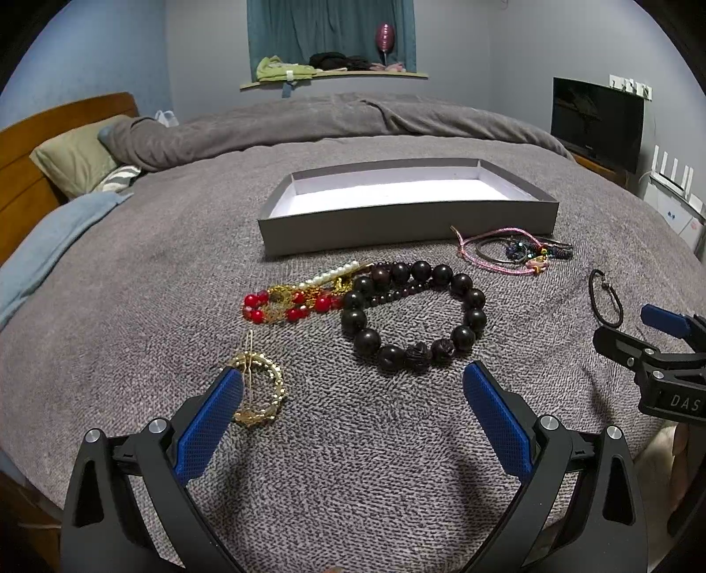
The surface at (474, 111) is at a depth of 74 cm.
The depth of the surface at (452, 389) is 13 cm.
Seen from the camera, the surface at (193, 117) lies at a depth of 171 cm.
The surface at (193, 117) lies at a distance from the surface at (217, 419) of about 263 cm.
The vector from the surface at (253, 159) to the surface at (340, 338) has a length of 64 cm.
